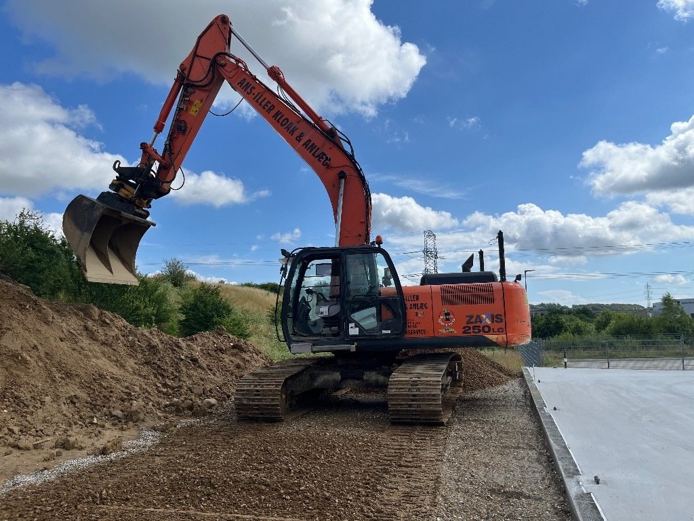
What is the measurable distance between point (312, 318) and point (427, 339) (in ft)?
5.65

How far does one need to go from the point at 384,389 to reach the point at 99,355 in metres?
5.01

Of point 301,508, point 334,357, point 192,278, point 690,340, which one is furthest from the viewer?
point 192,278

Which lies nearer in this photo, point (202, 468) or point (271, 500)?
point (271, 500)

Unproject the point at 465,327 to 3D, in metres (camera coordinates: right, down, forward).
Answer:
(1.73, 0.99, 8.29)

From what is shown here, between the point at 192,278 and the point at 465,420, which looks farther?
the point at 192,278

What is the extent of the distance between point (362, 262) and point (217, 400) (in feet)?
11.9

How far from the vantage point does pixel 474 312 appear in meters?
8.30

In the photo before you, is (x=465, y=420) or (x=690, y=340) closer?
(x=465, y=420)

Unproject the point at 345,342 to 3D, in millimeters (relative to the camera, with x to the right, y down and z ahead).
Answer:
(-24, 1174, 8125)

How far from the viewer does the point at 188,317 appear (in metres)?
18.4

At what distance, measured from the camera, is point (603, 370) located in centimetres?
1555

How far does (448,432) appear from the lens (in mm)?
7141

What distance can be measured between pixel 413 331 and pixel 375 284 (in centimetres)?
88

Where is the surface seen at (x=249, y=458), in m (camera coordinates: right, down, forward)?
(-0.94, 1.89, 5.42)

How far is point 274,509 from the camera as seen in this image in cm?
414

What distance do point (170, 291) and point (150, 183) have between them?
791 inches

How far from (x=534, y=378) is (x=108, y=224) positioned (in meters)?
9.56

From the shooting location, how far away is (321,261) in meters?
8.48

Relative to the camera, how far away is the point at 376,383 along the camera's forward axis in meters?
8.69

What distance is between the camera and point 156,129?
30.7ft

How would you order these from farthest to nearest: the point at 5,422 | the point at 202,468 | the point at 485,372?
the point at 485,372 > the point at 5,422 > the point at 202,468

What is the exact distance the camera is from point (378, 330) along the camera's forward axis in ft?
26.8
